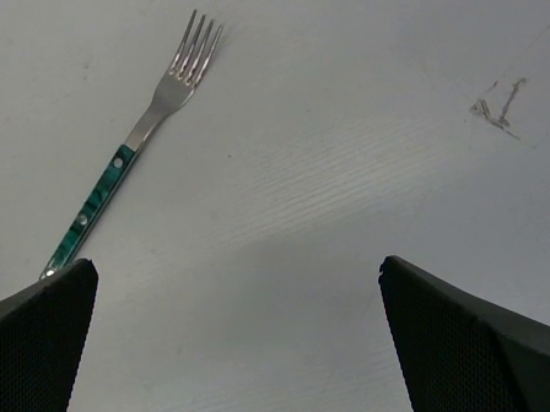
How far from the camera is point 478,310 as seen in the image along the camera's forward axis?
0.101 meters

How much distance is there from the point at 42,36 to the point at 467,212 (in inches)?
12.40

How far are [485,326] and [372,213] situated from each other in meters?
0.218

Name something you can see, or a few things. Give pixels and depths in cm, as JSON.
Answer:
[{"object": "teal fork", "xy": [117, 173], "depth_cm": 31.7}]

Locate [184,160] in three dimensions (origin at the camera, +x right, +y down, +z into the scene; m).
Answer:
(-0.061, -0.031, 0.323)

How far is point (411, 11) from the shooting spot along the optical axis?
307mm

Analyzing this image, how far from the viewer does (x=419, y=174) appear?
30.5 cm

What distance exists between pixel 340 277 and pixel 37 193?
0.723 feet

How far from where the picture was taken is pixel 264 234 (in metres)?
0.316

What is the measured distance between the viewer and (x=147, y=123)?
0.322 metres

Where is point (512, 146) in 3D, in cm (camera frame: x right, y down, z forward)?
(14.3, -3.6, 29.9)

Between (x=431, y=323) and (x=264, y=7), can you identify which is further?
(x=264, y=7)

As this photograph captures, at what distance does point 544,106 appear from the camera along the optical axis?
11.70 inches

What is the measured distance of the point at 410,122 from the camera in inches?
12.06

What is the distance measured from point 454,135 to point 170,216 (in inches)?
7.45

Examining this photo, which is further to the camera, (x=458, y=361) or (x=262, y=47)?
(x=262, y=47)

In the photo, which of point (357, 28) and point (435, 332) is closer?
point (435, 332)

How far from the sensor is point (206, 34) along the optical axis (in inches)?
12.41
